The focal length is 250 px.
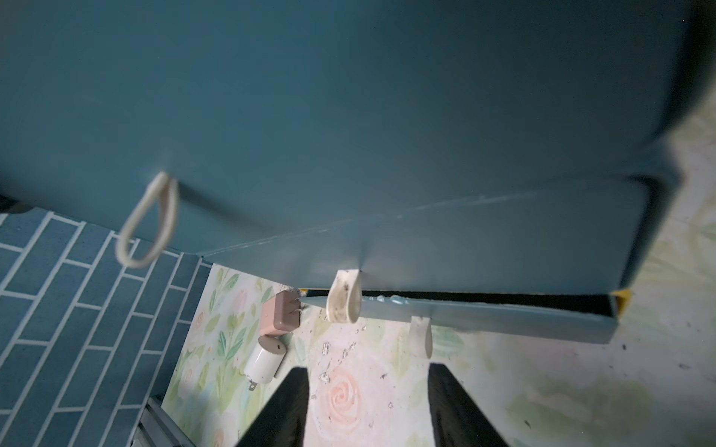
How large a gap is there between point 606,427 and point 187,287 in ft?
2.306

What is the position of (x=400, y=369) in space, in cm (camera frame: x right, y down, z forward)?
(3.4, 10.9, 19.9)

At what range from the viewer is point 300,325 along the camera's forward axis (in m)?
0.296

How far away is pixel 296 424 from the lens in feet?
0.247

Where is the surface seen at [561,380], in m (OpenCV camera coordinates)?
(0.114, 0.082, 0.138)

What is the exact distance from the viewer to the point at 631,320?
0.426 ft

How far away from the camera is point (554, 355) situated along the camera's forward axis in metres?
0.144

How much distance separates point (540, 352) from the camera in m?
0.148

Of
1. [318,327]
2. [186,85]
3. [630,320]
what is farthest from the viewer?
[318,327]

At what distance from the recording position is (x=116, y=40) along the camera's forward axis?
0.039 metres

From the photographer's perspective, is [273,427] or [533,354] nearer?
[273,427]

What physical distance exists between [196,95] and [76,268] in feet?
2.140

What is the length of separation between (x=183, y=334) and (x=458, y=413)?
686 mm

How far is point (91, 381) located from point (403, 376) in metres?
0.609

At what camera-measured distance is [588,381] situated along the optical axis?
0.131 metres

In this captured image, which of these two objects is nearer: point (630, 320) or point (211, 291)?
point (630, 320)

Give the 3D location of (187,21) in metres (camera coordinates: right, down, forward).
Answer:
(-0.023, -0.026, 0.035)

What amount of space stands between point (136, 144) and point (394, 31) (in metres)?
0.055

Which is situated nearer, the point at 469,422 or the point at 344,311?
the point at 469,422

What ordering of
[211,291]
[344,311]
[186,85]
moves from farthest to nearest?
[211,291] > [344,311] > [186,85]

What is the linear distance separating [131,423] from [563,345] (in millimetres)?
728

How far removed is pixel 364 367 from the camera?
0.221 metres

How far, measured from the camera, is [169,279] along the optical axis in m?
0.565
